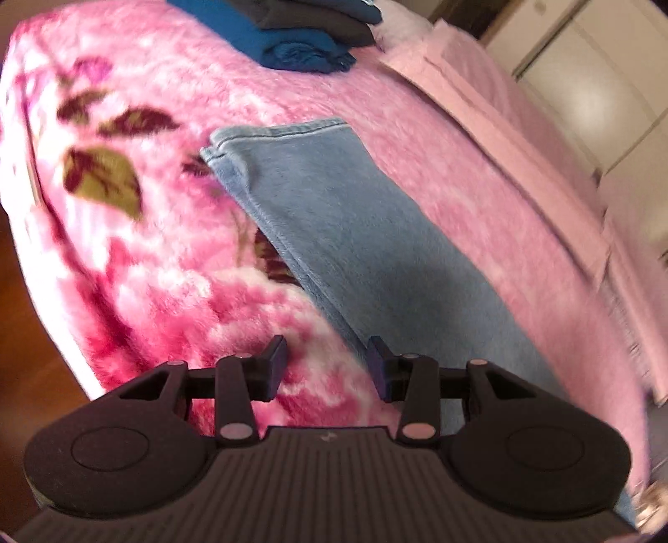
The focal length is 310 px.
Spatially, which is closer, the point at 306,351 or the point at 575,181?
the point at 306,351

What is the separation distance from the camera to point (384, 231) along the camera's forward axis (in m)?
0.258

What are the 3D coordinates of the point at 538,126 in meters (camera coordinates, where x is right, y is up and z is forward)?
(0.495, 0.331, 0.555)

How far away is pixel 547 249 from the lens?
541 millimetres

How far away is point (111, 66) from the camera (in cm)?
20.2

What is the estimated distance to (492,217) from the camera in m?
0.454

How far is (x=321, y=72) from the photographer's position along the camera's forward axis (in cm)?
41.1

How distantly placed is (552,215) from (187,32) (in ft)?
2.558

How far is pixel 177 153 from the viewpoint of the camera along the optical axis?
0.196 m

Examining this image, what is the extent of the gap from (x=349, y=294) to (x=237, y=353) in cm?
8.6

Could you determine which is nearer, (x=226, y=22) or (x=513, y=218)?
(x=226, y=22)

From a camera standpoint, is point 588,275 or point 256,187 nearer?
point 256,187

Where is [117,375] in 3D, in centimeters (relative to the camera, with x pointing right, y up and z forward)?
(-10.1, -5.2, 11.8)

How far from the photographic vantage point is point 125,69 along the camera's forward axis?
0.688 ft

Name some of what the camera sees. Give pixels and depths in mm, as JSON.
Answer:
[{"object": "leg hems", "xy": [275, 133], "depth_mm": 251}, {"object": "bed", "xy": [439, 166], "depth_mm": 441}]

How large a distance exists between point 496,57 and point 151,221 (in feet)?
7.450

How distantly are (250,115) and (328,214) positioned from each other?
0.130 m

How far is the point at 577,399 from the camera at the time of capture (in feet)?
1.125
